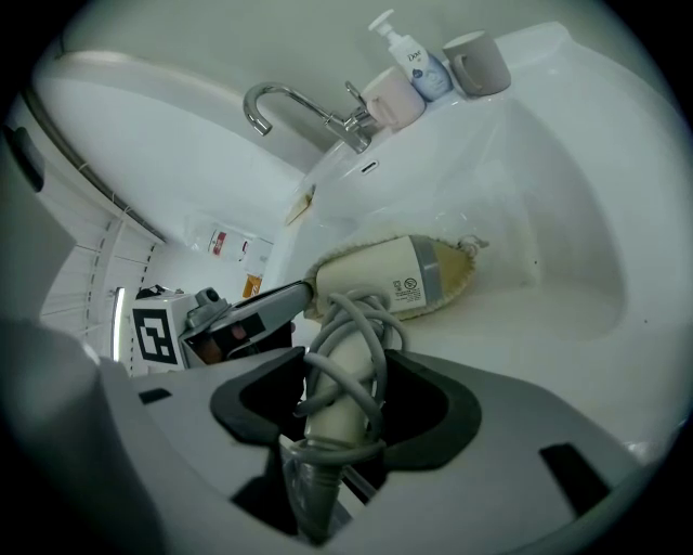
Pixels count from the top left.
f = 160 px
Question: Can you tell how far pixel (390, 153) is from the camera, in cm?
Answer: ~27.9 cm

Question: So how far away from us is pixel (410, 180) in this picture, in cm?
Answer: ~31.6 cm

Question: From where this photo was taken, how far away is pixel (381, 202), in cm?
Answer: ~40.3 cm

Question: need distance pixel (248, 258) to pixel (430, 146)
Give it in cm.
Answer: ~145.0 cm

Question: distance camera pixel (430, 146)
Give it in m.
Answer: ~0.236 m

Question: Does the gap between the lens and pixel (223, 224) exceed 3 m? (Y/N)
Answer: N

